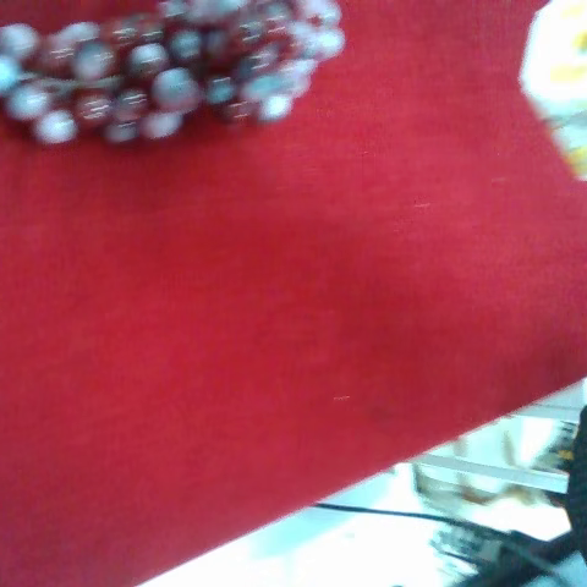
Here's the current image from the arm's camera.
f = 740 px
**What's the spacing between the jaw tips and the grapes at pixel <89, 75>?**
The fingertips are 0.295 m from the grapes at pixel <89, 75>.

